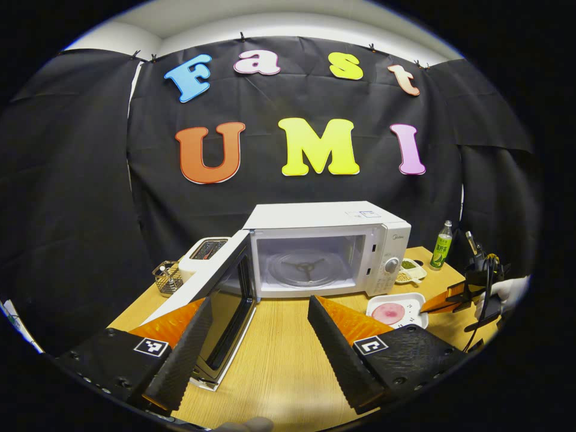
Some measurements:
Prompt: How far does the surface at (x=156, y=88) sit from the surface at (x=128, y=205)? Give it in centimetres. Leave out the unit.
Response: 66.4

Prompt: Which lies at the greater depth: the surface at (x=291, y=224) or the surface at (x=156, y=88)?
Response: surface at (x=156, y=88)

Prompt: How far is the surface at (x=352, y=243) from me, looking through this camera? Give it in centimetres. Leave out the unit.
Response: 50.9

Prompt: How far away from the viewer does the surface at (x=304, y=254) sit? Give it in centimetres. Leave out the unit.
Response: 62.6

